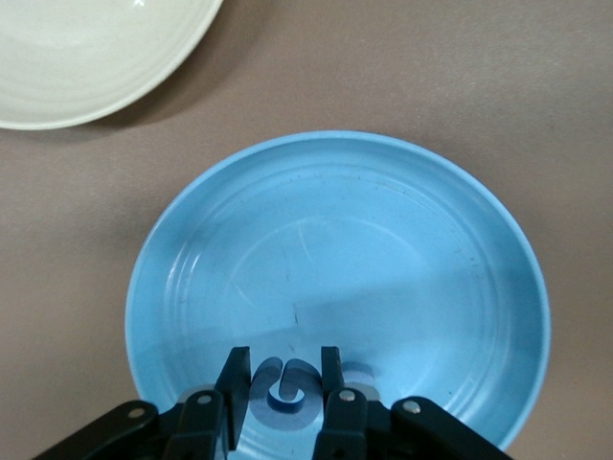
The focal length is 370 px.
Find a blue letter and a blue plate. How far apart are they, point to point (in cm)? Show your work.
Blue letter: pixel (287, 383), depth ≈ 14.4 cm
Blue plate: pixel (402, 240), depth ≈ 18.3 cm
Gap across the image ≈ 7.8 cm
Depth gap = 18.3 − 14.4 = 3.9 cm
Total distance = √(gap across the image² + depth gap²) = √(7.8² + 3.9²) = 8.7 cm
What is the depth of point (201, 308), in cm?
19.2
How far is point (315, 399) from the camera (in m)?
0.143
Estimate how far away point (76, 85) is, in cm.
17.0
